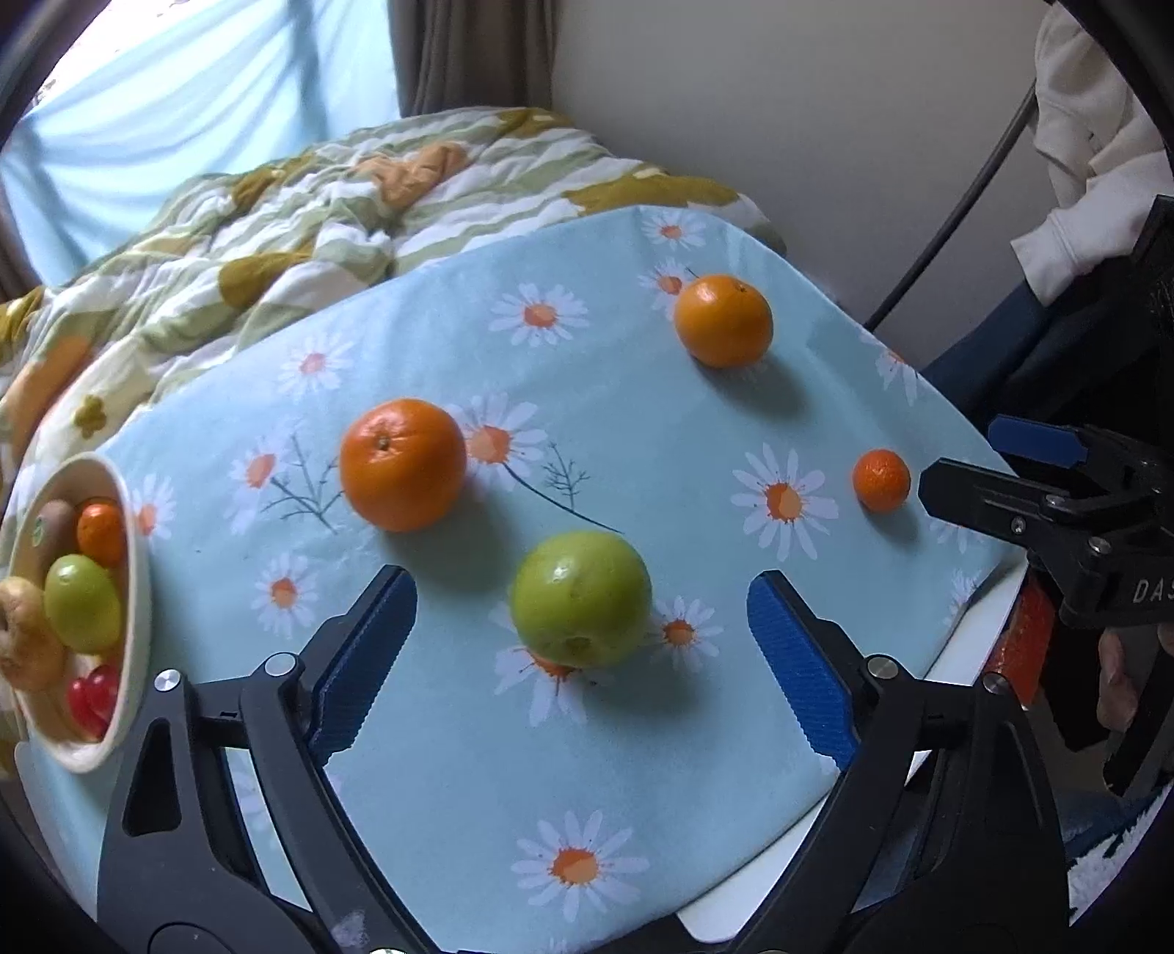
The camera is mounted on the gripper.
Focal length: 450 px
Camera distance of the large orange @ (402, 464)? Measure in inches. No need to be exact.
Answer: approx. 7 in
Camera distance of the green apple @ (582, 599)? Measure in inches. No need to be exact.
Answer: approx. 6 in
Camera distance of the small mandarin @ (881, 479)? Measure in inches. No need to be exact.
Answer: approx. 8 in
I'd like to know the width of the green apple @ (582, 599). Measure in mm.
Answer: approx. 51 mm
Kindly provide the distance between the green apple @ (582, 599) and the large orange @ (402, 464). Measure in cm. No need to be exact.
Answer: approx. 9 cm
